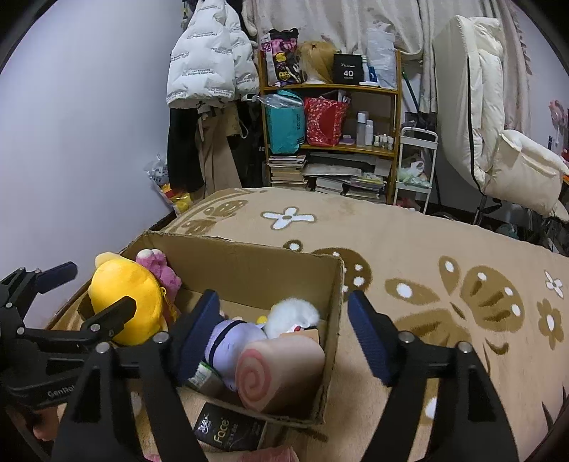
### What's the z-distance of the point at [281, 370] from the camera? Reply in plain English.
The camera is 132 millimeters from the point at [281, 370].

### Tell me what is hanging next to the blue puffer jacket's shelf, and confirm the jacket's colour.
The puffer jacket is white, not blue.

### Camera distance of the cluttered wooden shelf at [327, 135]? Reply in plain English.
Its depth is about 1001 millimeters.

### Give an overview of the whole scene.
The view looks across a beige flower-patterned cloth with an open box of soft items on it, and black gripper parts reach in from the bottom and left. Behind it stands a shelf filled with bags, bottles and other items, with a white puffer jacket hanging to its left. A white padded chair and pale curtains are on the right side of the room.

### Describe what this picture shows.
An open cardboard box holding colourful soft toys sits on a flower-patterned cloth, with black gripper parts in the foreground and a cluttered shelf behind.

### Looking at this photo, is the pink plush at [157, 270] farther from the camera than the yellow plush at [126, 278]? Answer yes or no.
yes

